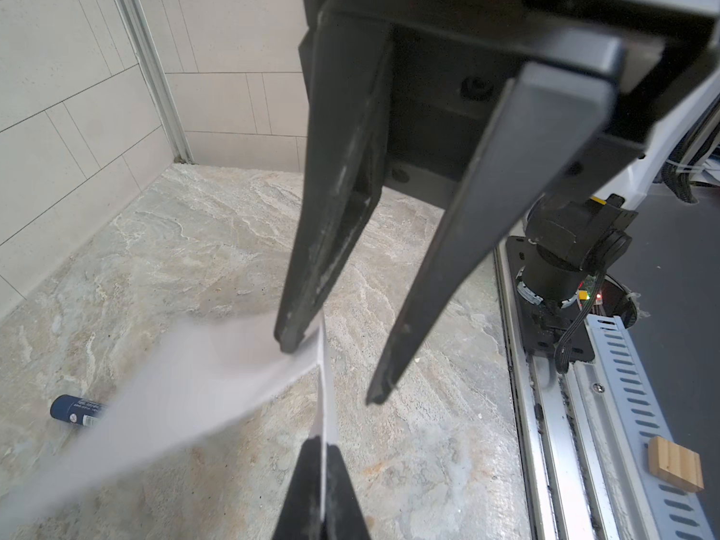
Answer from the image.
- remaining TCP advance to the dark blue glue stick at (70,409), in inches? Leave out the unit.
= 7.9
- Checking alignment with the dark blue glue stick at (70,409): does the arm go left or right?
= left
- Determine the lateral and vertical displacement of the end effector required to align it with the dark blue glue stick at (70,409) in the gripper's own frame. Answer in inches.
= left 10.8, then down 8.1
